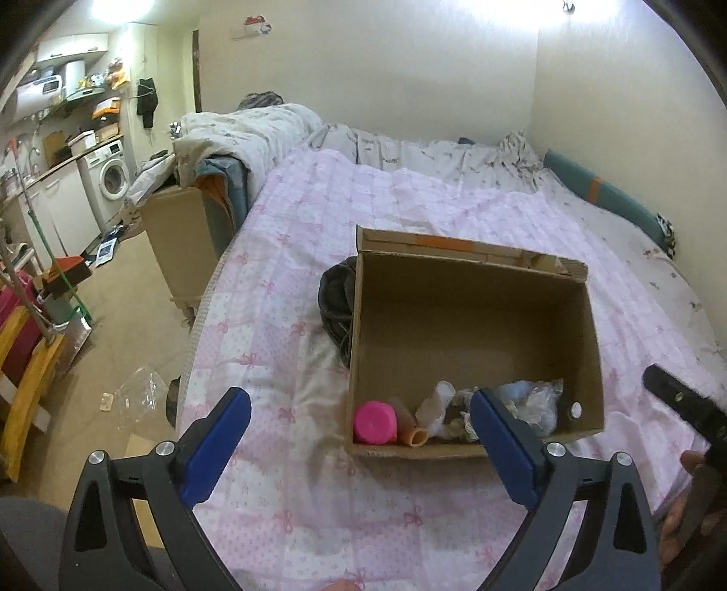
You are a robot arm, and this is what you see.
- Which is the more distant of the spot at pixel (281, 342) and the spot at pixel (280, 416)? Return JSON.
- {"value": "spot at pixel (281, 342)"}
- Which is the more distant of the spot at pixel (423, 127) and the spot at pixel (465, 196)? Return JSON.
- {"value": "spot at pixel (423, 127)"}
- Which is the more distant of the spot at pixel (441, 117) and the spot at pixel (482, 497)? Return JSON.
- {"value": "spot at pixel (441, 117)"}
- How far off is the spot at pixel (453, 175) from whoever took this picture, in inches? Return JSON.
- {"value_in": 38.1}
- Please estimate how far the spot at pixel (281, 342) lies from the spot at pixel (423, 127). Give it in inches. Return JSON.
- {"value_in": 63.4}
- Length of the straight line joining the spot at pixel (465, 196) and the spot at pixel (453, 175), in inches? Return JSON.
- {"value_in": 9.9}
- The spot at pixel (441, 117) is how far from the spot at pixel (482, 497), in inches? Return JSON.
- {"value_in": 70.6}
